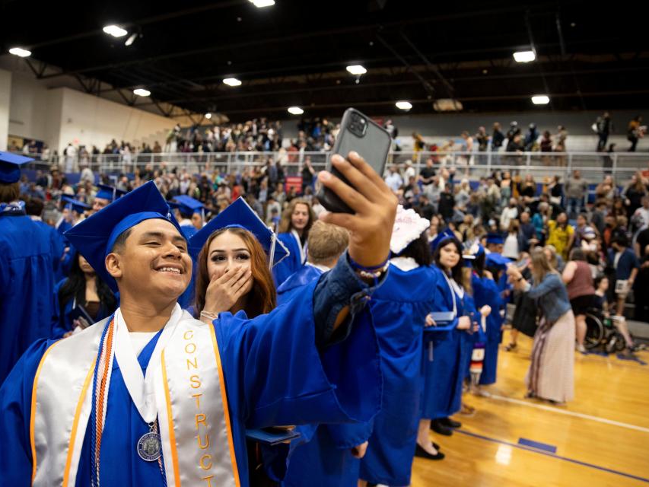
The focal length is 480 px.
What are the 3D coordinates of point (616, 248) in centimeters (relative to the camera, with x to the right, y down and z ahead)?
(591, 10, 988)

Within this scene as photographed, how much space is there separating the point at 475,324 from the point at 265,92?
69.0 feet

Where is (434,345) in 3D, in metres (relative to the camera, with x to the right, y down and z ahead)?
(0.91, 0.84, 4.00)

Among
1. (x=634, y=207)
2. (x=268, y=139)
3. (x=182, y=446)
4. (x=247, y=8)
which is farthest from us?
(x=268, y=139)

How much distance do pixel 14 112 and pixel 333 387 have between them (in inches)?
1114

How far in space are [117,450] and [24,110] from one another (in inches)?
1114

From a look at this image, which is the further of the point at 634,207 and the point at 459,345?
the point at 634,207

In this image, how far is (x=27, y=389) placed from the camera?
123cm

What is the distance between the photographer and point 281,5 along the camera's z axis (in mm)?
14368

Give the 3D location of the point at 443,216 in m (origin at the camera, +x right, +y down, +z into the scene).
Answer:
(2.81, -0.64, 11.49)

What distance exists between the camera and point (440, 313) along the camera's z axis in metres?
3.95

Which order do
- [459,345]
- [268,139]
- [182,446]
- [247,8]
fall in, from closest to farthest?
[182,446] → [459,345] → [247,8] → [268,139]

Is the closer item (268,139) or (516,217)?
(516,217)

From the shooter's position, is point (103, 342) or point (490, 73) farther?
point (490, 73)

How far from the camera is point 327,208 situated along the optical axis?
2.99ft

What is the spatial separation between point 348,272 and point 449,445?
4.00 m

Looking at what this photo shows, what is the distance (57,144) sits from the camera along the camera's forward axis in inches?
963

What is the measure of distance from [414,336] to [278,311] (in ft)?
7.55

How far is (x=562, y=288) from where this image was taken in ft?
18.2

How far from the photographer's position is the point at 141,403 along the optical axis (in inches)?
46.9

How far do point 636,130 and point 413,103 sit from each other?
9.65 m

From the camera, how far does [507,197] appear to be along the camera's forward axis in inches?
494

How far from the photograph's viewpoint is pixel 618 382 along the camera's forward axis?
668cm
